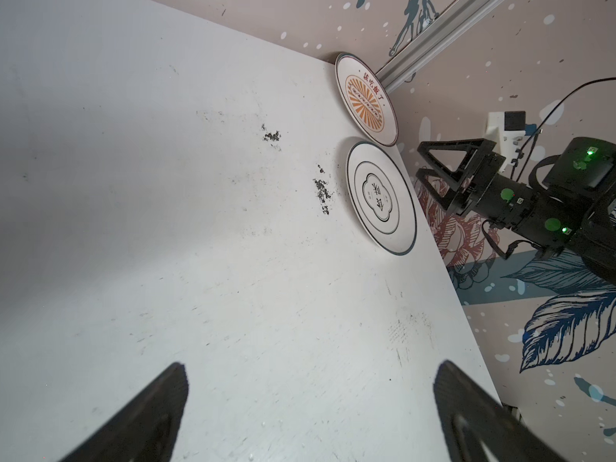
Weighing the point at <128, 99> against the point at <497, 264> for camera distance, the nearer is the point at <128, 99>.
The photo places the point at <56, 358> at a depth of 149 mm.
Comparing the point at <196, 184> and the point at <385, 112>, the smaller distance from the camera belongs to the point at <196, 184>.
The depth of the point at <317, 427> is 242 mm.
